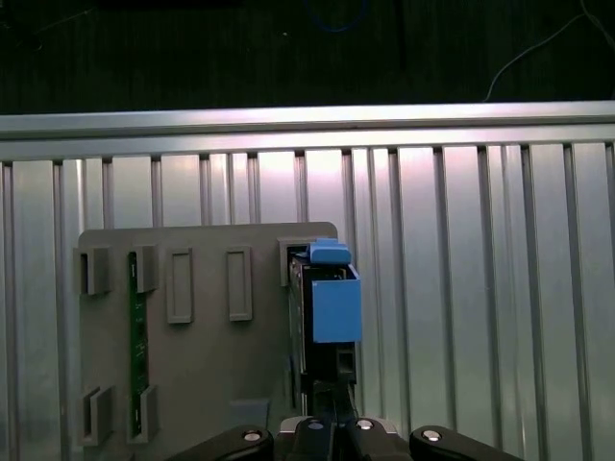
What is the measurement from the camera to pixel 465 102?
120.4 centimetres

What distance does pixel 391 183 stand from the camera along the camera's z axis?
1.066 ft

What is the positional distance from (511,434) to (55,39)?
143.6cm

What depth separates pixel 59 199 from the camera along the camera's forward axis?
12.04 inches

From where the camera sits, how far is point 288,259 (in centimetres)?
29.1

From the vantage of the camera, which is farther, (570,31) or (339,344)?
(570,31)

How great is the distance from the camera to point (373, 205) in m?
0.323

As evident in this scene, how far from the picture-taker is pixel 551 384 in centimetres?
32.5

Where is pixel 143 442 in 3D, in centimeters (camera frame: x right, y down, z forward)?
(-12.0, 15.1, 27.4)

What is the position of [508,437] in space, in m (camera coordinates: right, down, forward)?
(0.172, 0.173, 0.322)

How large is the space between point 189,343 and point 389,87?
109.3cm

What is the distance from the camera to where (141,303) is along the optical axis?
0.290m

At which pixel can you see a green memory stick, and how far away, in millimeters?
(137, 327), 284 millimeters

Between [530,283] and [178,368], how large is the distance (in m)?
0.305

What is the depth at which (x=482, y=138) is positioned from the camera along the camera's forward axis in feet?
1.075

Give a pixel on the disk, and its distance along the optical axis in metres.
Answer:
[332, 307], 0.157 metres

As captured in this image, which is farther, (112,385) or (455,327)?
(455,327)

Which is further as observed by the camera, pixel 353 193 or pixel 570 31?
pixel 570 31

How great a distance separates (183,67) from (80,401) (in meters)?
1.087
